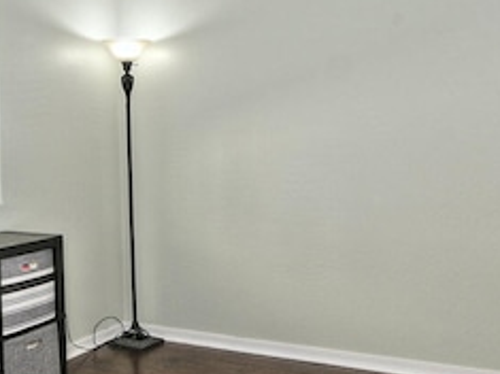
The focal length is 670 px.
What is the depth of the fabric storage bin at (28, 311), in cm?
289.1
